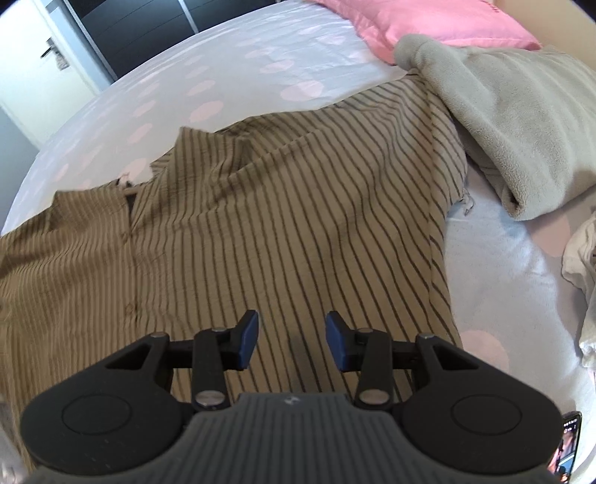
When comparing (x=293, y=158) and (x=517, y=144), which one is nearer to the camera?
(x=517, y=144)

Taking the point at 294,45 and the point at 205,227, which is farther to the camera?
the point at 294,45

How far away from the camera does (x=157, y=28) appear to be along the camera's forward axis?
1.397m

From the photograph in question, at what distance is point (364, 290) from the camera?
219 millimetres

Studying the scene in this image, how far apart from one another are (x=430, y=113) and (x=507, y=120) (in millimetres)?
93

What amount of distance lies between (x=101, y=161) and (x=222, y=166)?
0.427 metres

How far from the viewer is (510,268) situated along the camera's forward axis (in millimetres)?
200

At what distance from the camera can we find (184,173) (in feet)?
1.045

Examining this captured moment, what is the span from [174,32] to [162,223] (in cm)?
209.0

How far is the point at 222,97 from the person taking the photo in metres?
0.479

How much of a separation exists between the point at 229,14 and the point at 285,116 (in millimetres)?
2017

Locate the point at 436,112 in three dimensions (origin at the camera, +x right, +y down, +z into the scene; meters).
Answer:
(0.161, -0.149, 0.256)

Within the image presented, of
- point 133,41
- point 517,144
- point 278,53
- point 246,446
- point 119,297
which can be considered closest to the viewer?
point 246,446

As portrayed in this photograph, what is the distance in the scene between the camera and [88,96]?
150.1 centimetres

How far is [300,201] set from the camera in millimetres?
276

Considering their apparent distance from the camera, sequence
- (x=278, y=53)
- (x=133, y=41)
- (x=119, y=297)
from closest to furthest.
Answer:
(x=119, y=297) → (x=278, y=53) → (x=133, y=41)

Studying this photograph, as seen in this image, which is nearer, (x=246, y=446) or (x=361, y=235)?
(x=246, y=446)

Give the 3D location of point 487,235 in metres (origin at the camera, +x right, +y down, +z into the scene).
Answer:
(0.189, -0.009, 0.222)

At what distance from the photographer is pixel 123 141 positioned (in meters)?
0.522

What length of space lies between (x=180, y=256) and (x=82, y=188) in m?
0.429

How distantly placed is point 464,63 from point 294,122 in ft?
0.837

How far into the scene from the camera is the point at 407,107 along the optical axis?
29.4 centimetres

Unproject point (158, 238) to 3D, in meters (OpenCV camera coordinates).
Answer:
(-0.156, -0.008, 0.297)
